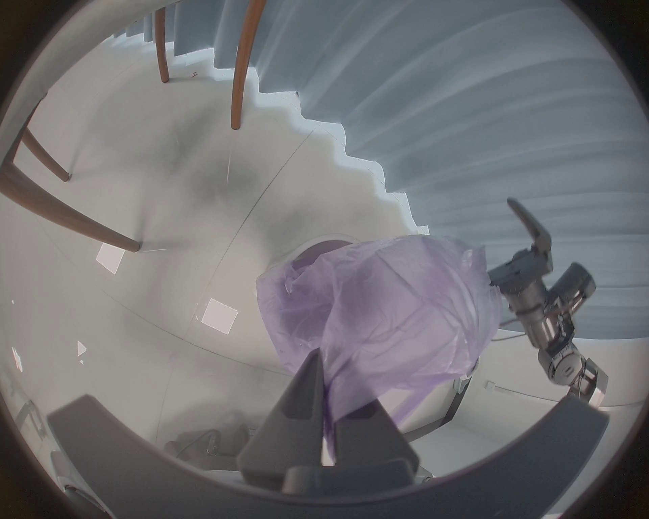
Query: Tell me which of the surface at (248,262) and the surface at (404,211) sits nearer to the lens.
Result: The surface at (248,262)
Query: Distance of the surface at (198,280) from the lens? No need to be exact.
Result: 37 centimeters
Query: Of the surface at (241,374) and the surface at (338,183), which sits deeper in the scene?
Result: The surface at (338,183)
